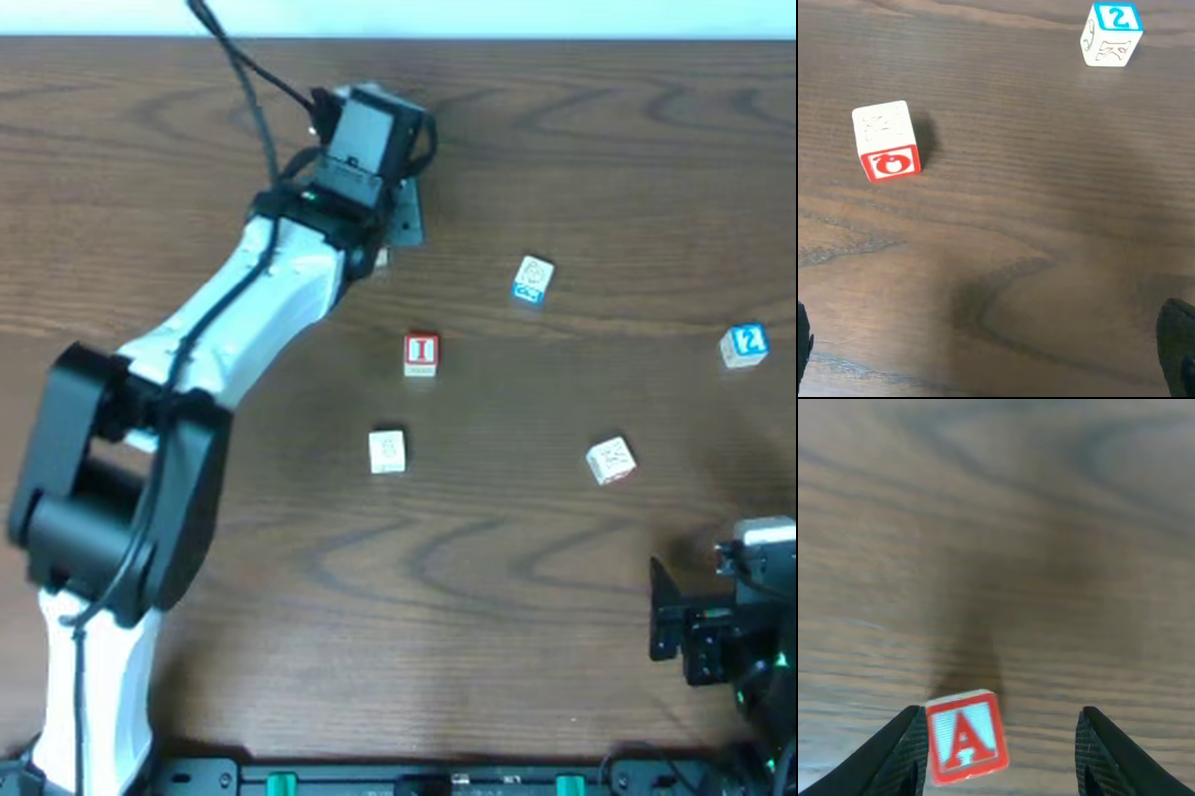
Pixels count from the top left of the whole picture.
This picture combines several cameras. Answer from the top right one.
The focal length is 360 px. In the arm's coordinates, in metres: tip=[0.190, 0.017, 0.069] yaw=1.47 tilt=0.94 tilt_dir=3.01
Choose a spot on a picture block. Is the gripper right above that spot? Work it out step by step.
Picture block: at (887, 140)
Spot straight below the gripper: (970, 357)
Gap right in the image ≈ -0.045 m
Gap up in the image ≈ 0.099 m
Image right, in the arm's axes = (cos(yaw), sin(yaw)) = (cos(1.47), sin(1.47)) = (0.101, 0.995)
Image up, in the arm's axes = (-sin(yaw), cos(yaw)) = (-0.995, 0.101)
Move = gap right × image right + gap up × image up = -0.045 × (0.101, 0.995) + 0.099 × (-0.995, 0.101) = (-0.103, -0.035) m
New position = tip + move = (0.190, 0.017) + (-0.103, -0.035) = (0.087, -0.018) m
Length of the move = √((-0.103)² + (-0.035)²) = 0.109 m
Lined up (within 0.02 m)? 0.109 ≥ 0.02, so no
